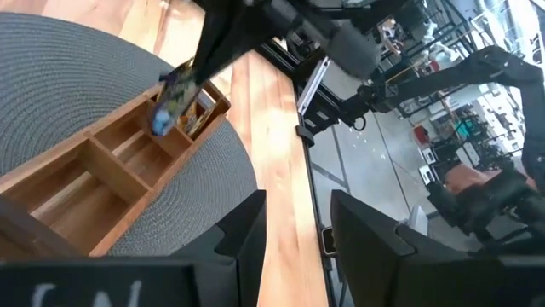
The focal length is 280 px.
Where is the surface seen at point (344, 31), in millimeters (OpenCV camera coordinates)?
(43, -77, 169)

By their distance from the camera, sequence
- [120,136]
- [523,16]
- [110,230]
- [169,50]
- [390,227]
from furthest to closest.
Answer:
1. [523,16]
2. [169,50]
3. [120,136]
4. [110,230]
5. [390,227]

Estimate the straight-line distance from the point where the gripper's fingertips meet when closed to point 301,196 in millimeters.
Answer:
397

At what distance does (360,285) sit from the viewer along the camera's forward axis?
0.078 metres

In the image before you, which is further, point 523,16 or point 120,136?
point 523,16

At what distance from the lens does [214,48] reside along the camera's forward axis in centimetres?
19.5

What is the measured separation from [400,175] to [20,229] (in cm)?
445.6

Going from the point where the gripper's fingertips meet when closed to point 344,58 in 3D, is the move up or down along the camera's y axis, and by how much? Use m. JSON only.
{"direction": "up", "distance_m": 0.080}

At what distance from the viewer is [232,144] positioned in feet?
1.387

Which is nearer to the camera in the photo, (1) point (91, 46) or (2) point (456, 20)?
(1) point (91, 46)

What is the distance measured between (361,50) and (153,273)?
17.1 centimetres

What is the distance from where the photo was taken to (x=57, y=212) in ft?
0.711

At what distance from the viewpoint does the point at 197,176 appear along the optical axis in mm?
347

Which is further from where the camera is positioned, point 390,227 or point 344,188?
point 344,188

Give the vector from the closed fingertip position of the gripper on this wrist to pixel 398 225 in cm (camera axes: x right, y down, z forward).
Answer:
(2.3, 0.0, -3.6)

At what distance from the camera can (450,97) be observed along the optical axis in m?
4.725

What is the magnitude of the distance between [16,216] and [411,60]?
5601mm

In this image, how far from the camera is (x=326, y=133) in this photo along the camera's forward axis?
9.257 ft

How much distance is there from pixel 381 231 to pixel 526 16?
5.774m

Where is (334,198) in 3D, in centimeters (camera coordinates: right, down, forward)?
(2.1, 1.5, 10.0)

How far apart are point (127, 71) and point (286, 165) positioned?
29.4 centimetres

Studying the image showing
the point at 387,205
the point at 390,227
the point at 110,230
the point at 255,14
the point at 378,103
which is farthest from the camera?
the point at 387,205

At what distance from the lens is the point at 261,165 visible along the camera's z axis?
456 millimetres

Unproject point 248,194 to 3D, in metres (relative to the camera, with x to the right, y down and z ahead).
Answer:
(-0.038, 0.055, 0.401)

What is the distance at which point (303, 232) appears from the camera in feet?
1.502

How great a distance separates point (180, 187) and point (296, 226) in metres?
0.211

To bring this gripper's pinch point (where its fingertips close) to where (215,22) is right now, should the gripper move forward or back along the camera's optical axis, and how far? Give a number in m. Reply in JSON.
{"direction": "forward", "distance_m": 0.076}
